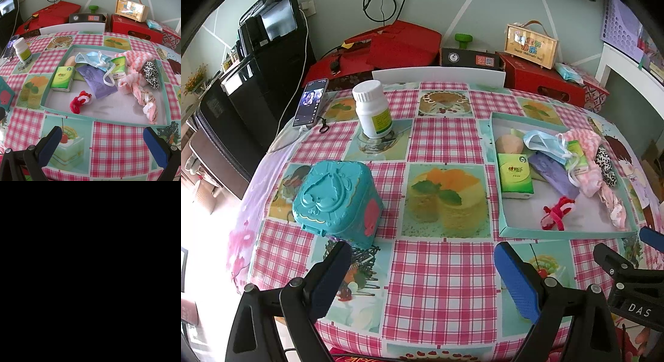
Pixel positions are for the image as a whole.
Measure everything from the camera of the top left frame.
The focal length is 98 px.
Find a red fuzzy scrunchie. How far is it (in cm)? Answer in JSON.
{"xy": [80, 101], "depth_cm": 18.7}
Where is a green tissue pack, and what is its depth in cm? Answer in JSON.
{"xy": [63, 78], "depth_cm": 21.3}
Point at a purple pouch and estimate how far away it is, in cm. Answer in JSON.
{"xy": [98, 82], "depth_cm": 22.3}
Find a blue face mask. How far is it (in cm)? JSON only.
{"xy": [95, 59], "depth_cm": 22.6}
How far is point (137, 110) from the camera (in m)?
0.215
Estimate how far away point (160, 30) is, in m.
0.421
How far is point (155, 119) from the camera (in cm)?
17.8
